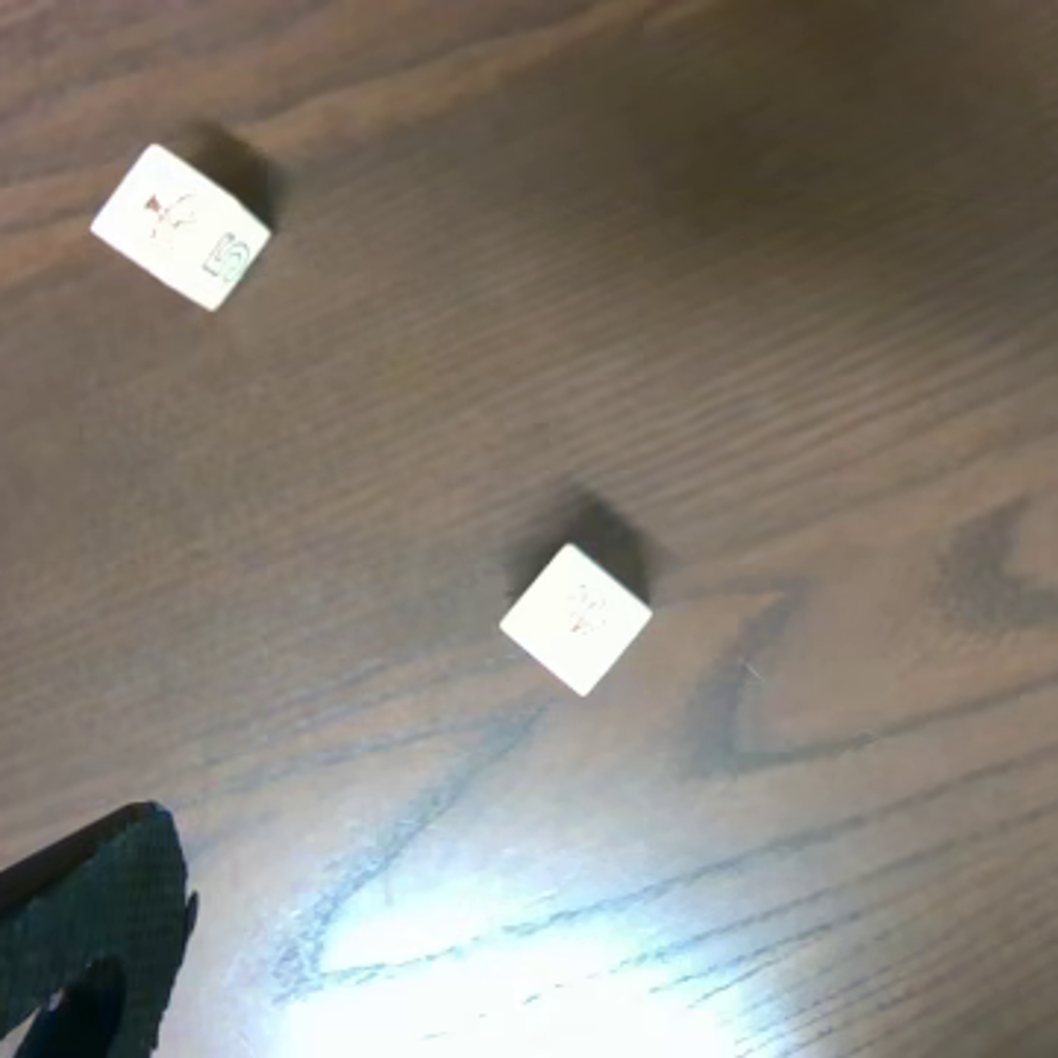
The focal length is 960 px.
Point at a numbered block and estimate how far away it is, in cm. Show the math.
Position in the image: (574, 621)
Opposite edges: (532, 583), (618, 654)
Size in the image = √((618 - 532)² + (654 - 583)²) = 112 px
Real size ≈ 3.0 cm
Depth = focal length · real size / size in the image = 960 · 3.0 / 112 = 25.7 cm
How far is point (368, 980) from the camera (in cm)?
28.4
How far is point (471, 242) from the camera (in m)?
0.294
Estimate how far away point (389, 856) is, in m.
0.285
